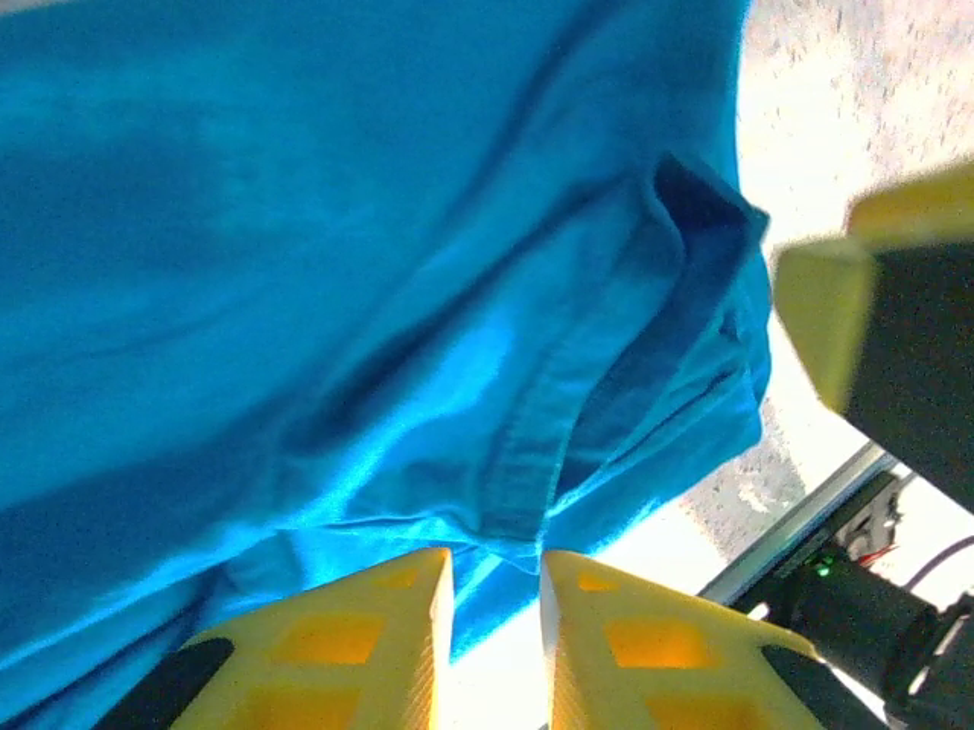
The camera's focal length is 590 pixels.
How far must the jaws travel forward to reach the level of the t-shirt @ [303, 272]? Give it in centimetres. 8.0 centimetres
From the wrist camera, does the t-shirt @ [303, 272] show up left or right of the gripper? left
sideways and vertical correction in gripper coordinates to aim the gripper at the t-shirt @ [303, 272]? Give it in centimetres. left by 5.1 centimetres / up by 2.4 centimetres
